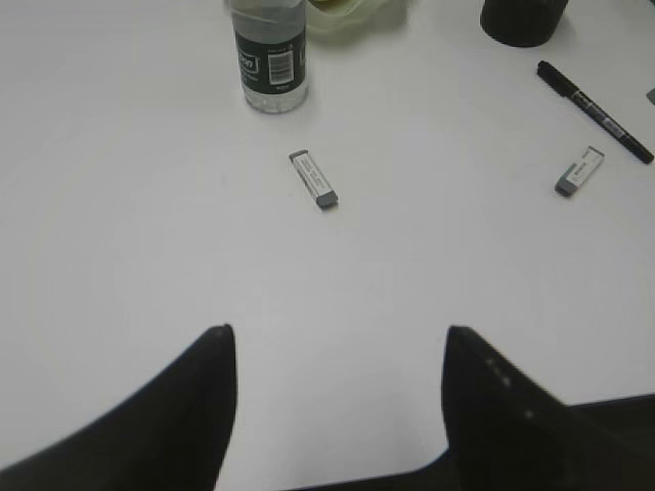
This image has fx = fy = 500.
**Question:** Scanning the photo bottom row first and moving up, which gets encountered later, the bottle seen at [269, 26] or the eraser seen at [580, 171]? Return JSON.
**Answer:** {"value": "the bottle"}

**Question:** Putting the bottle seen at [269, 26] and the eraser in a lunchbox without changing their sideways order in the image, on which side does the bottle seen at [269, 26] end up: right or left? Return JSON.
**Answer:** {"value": "left"}

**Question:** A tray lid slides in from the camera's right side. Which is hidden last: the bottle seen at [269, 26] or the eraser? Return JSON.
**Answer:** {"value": "the bottle"}

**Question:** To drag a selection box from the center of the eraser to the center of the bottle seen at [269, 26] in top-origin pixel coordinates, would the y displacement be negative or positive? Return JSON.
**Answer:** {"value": "negative"}

